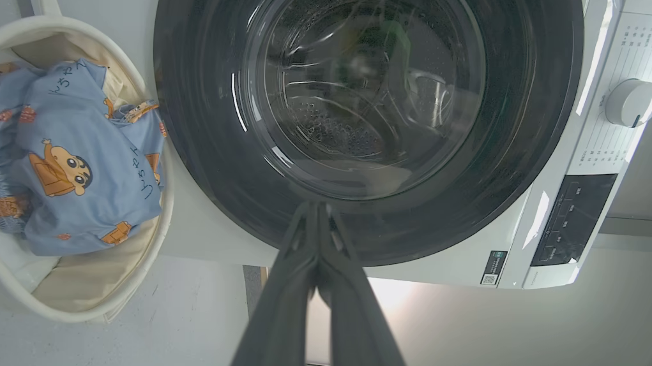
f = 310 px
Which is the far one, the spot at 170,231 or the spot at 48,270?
spot at 170,231
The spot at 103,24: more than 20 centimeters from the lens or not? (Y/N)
Y.
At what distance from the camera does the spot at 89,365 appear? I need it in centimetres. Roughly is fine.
62
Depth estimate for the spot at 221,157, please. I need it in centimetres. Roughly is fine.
44
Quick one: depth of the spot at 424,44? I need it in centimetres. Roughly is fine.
40
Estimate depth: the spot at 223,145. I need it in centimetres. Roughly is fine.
44
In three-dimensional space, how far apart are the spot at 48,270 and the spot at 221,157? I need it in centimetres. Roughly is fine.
24
